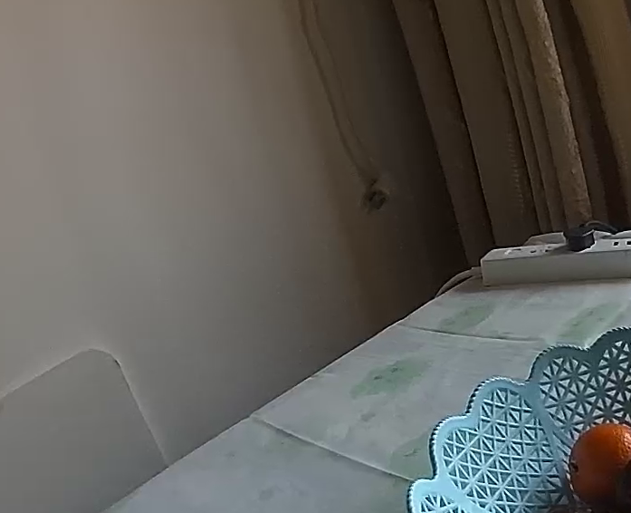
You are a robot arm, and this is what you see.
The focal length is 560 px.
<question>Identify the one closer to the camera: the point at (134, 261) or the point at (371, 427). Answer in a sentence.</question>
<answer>The point at (371, 427) is in front.</answer>
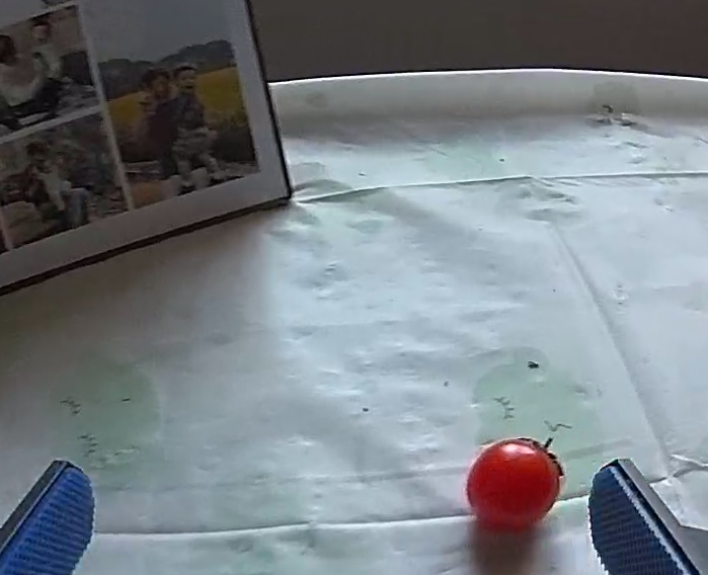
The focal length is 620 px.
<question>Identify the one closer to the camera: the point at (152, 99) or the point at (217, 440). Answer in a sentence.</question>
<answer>The point at (217, 440) is in front.</answer>
